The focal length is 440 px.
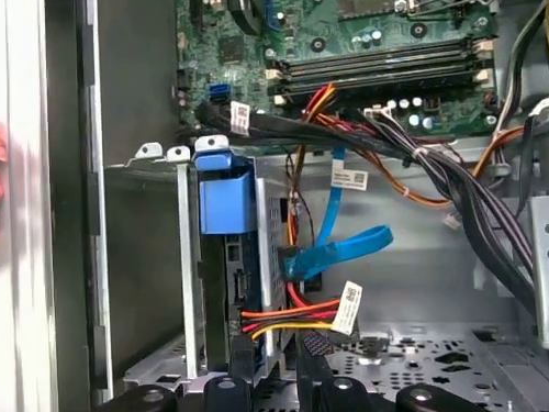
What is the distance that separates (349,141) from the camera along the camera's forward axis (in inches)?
10.79

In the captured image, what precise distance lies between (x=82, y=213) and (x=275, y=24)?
220mm

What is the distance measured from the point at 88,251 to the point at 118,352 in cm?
5.9

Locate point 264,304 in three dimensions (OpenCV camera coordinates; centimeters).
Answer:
(-0.5, 4.8, 21.6)

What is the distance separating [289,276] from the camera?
0.261 m

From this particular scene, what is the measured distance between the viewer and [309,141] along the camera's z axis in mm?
280

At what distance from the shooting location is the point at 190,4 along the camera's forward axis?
0.355 m

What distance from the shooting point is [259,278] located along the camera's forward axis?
0.219 meters

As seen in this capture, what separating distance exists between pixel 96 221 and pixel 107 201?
0.037 ft

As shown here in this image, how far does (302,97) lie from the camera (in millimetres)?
323

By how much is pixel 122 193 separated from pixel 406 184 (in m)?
0.208

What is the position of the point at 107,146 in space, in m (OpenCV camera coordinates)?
(-0.088, -0.031, 0.223)

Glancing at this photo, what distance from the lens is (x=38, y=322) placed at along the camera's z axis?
0.415 meters

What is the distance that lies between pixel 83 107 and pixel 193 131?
111 mm

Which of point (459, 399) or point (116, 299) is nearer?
point (459, 399)

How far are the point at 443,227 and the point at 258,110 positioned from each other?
16.9 centimetres

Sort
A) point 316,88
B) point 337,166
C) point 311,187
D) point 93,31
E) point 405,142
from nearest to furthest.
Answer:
point 93,31 < point 405,142 < point 337,166 < point 316,88 < point 311,187

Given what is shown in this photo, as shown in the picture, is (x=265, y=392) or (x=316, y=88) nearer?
(x=265, y=392)

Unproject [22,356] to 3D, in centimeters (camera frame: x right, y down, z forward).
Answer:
(-24.9, 14.9, 41.9)

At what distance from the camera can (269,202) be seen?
9.18 inches

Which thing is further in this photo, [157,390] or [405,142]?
[405,142]

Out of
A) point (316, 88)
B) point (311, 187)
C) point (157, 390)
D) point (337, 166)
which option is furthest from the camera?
point (311, 187)

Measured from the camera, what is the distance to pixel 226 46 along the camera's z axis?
354 mm
